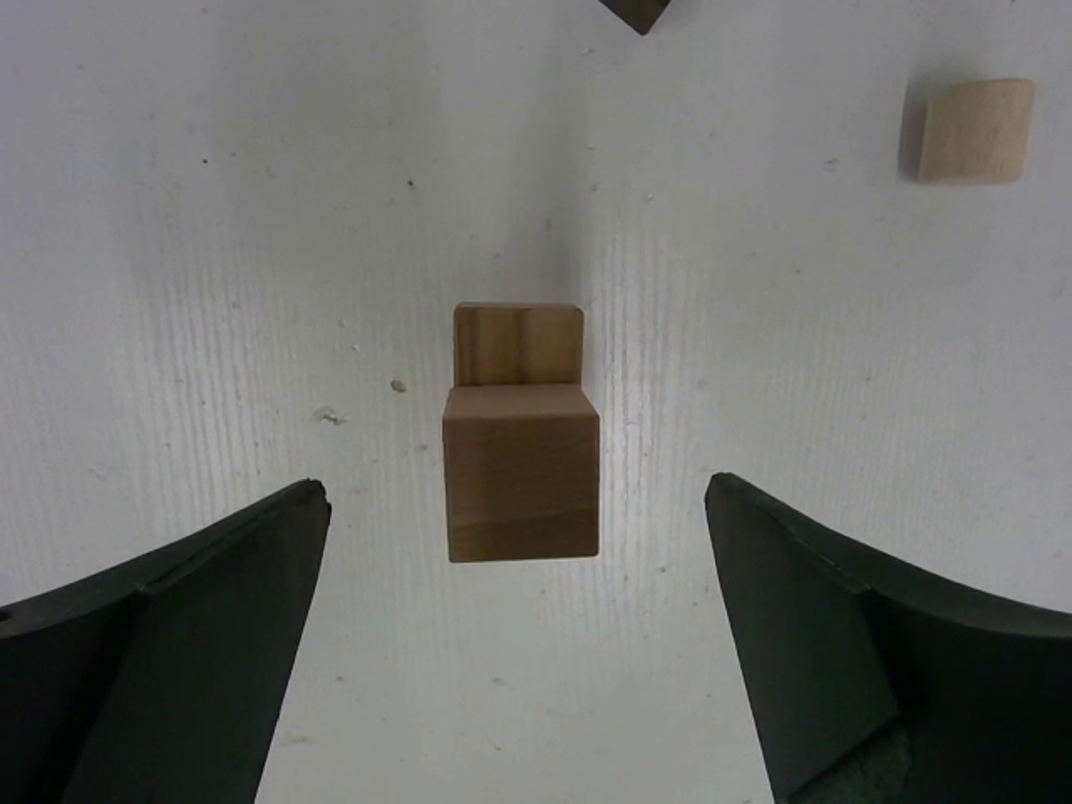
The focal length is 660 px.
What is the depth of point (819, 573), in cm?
8.9
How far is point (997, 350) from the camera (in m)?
0.253
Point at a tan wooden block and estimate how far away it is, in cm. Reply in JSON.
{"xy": [977, 129], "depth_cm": 20.8}
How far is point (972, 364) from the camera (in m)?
0.254
